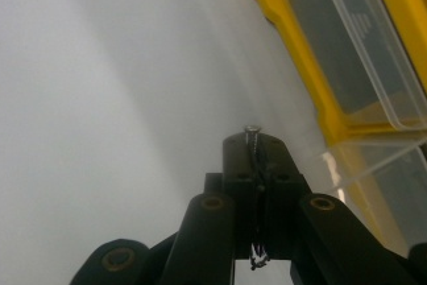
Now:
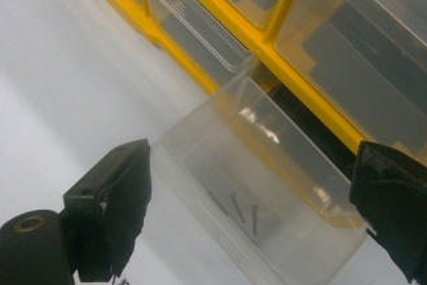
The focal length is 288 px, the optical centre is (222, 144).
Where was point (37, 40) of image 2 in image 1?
out of view
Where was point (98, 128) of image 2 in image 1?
[181, 109]
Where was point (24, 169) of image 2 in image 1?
[93, 137]
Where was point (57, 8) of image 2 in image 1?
out of view
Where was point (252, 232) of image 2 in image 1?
hidden
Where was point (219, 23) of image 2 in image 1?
[410, 65]
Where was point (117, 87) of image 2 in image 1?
[212, 64]
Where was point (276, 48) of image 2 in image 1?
out of view
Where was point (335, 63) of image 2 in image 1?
out of view
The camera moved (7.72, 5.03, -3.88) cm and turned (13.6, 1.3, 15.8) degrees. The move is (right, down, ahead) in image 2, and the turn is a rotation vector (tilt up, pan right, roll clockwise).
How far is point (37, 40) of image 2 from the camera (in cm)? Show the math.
Same point in image 1: out of view, so can't triangulate
Depth ~ 27.6 cm
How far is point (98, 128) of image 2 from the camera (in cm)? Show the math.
Same point in image 1: (181, 109)
Lens distortion: small
Without the rotation = (181, 109) rotated by (-13.6, -1.3, -15.8) degrees = (176, 190)
Disparity in x = 176 - 98 = 78 px
Pixels from centre = 176 - 222 = -46 px
Depth = (focal length * move right - pixels from centre * move ahead) / disparity = (288 * 7.72 - (-46) * (-3.88)) / 78 = (2223.36 - 178.48) / 78 = 2044.88 / 78 = 26.2 cm
